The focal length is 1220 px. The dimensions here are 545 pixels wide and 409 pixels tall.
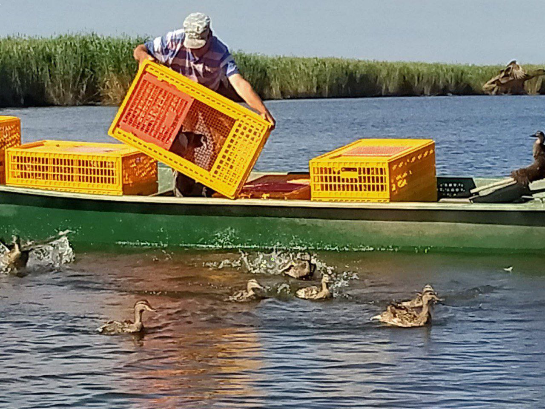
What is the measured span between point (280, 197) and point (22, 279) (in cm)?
280

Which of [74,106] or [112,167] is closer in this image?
[112,167]

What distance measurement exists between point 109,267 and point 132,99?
1680 millimetres

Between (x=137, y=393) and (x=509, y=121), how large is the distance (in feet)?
97.2

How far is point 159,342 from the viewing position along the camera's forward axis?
29.6 feet

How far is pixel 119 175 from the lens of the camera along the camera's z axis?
12523 millimetres

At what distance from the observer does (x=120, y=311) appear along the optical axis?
10.2 metres

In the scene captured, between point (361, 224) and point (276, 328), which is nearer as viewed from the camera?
point (276, 328)

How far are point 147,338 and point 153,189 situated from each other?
4.50 meters

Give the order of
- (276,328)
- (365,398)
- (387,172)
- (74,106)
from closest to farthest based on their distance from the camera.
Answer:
1. (365,398)
2. (276,328)
3. (387,172)
4. (74,106)

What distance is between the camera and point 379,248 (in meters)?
11.8

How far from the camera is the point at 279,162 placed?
76.4 ft

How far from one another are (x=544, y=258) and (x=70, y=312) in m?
4.46

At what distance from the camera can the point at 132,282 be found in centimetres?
1140

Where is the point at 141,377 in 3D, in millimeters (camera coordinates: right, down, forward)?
(-871, 1152, 8109)

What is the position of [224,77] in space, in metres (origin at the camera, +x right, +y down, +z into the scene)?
(-0.48, -1.26, 12.10)

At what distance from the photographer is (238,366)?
27.3 ft

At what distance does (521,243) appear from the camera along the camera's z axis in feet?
37.7

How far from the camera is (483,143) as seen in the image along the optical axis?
28.0 meters

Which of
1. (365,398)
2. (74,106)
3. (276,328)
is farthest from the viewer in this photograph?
(74,106)

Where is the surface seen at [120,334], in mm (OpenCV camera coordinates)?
(-1155, 989, 9242)

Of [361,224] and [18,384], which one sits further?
[361,224]

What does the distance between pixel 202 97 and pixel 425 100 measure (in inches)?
1378
